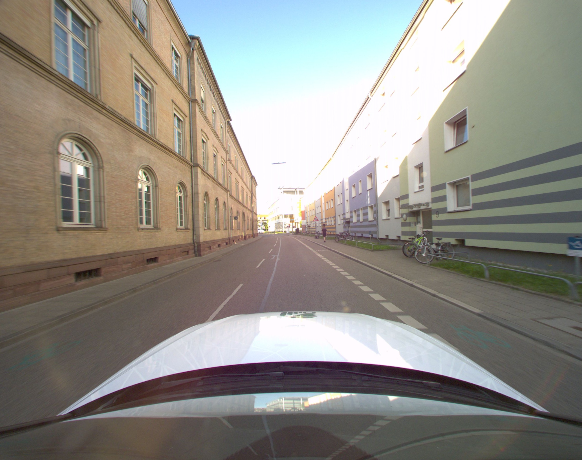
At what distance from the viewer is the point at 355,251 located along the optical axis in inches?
551

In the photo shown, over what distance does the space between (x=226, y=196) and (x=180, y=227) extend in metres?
10.5

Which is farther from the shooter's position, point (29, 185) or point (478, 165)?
point (478, 165)

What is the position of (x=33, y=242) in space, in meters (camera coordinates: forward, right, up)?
(5.32, -6.38, -0.32)

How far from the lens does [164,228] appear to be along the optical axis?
428 inches

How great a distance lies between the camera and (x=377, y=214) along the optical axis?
17.5 metres

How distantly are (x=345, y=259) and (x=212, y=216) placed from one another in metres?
11.3

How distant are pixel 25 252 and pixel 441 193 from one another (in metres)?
14.5

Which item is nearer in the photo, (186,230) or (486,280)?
(486,280)

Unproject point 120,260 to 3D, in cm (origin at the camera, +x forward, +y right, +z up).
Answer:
(789, -631, -115)

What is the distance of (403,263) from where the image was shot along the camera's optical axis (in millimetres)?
8931

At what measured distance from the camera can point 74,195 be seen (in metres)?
6.63

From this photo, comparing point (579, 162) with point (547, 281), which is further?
point (579, 162)

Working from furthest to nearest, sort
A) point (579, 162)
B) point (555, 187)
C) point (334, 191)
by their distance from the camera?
1. point (334, 191)
2. point (555, 187)
3. point (579, 162)

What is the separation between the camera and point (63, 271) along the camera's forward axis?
590 centimetres

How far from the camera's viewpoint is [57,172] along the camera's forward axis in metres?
5.91

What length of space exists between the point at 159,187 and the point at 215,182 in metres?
8.18

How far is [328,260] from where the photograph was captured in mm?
10982

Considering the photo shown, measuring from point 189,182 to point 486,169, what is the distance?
15.0 m

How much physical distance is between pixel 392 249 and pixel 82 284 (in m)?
14.0

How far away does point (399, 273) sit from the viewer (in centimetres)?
726

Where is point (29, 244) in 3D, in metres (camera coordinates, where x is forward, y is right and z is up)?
(5.23, -6.39, -0.37)

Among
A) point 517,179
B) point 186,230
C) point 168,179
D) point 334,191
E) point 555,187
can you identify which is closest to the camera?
point 555,187
